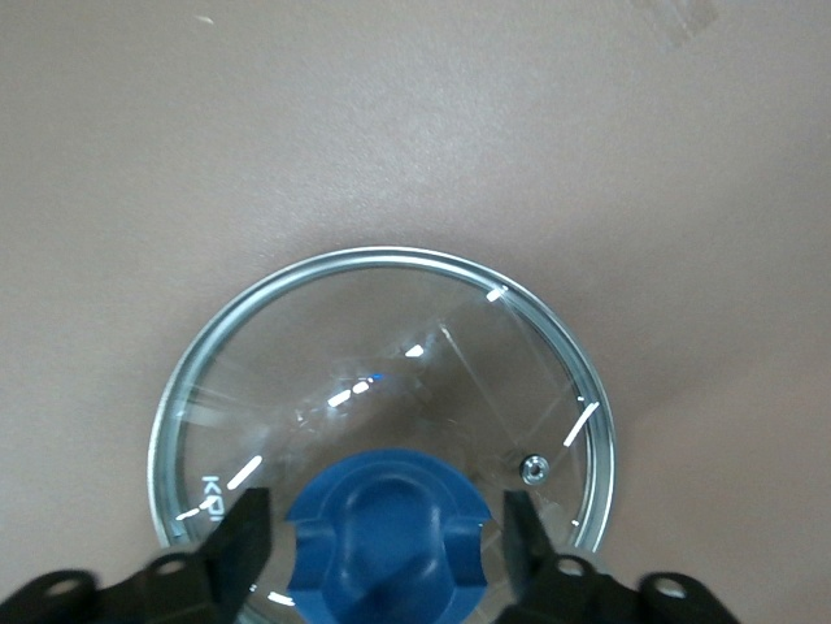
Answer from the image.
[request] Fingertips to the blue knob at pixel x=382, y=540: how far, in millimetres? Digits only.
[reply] 16
